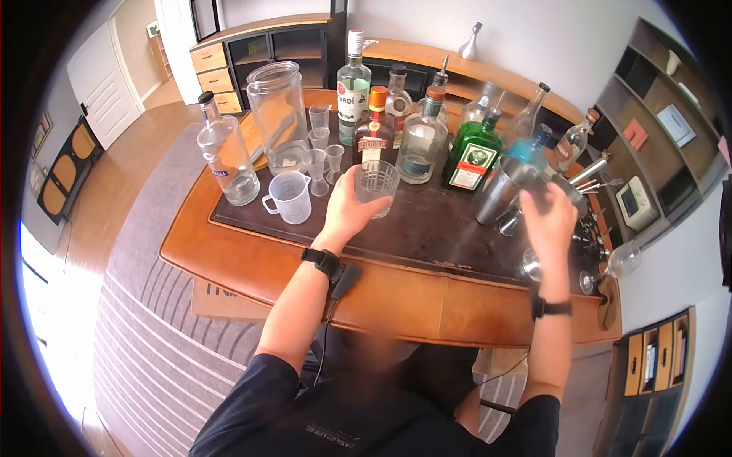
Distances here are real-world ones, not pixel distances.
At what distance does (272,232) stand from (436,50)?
164.7 centimetres

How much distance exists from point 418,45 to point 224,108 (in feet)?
5.78

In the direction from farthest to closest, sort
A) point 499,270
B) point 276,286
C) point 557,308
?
point 499,270, point 276,286, point 557,308

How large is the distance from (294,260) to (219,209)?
24.6 cm

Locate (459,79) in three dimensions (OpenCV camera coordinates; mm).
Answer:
(560, -1083, 1343)

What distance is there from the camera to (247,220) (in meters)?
0.46

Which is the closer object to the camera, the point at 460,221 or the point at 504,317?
the point at 504,317

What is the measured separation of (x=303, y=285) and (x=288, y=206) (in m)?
0.19

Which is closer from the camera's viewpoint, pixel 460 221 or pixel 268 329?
pixel 268 329

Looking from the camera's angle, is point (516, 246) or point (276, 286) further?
point (516, 246)

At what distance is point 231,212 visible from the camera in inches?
18.46

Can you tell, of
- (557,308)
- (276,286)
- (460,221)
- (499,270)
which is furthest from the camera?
(460,221)

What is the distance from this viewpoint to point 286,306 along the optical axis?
1.069 ft

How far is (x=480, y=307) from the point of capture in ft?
1.36

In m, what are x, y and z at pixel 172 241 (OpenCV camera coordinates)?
(-0.499, 0.024, 0.398)

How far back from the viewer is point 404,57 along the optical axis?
1.07m

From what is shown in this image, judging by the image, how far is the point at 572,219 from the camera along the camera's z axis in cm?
28.3

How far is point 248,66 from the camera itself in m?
1.22

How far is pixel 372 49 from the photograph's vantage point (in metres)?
1.11

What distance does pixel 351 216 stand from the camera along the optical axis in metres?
0.38

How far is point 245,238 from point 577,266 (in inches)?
32.90

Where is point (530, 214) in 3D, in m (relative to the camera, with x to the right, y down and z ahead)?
(0.224, -0.026, 0.300)

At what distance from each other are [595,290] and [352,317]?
0.69 metres
